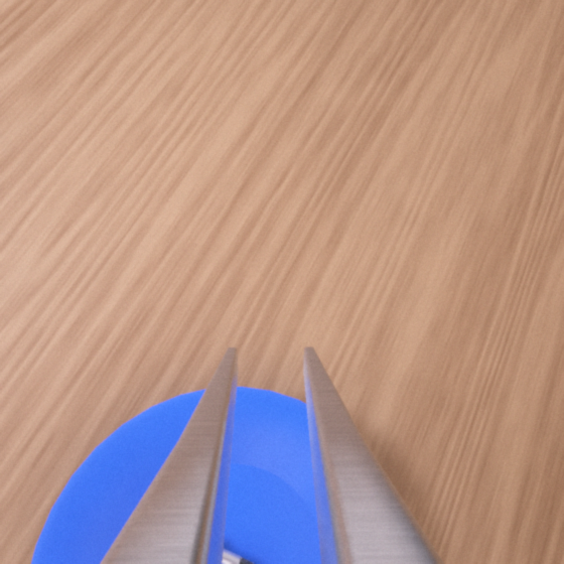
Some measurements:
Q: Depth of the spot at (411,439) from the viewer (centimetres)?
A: 23.8
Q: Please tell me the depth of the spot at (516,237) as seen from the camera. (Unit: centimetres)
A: 28.5
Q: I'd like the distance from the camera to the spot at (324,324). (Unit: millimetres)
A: 250
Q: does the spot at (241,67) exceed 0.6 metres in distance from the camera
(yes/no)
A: No.
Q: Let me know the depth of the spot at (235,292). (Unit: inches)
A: 9.8
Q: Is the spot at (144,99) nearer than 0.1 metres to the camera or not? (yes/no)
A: No.
